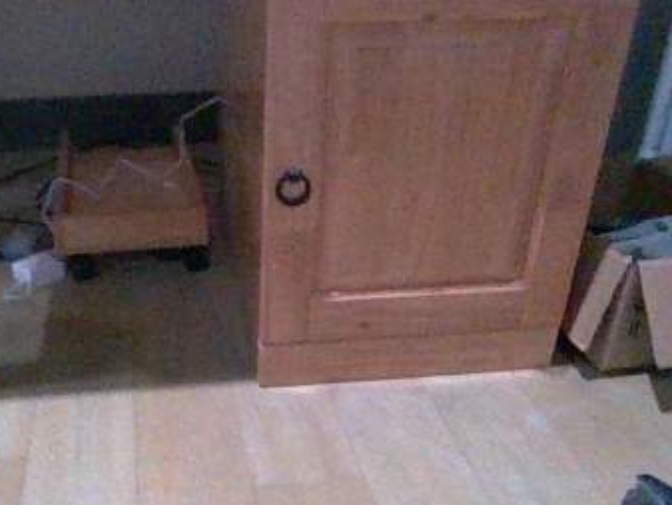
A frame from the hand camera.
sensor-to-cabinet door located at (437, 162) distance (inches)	39
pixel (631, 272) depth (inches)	41
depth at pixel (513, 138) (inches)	39
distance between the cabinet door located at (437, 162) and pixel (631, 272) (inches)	11
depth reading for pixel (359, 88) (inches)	37
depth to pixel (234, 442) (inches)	37
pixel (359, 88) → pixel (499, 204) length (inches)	9
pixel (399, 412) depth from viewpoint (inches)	40
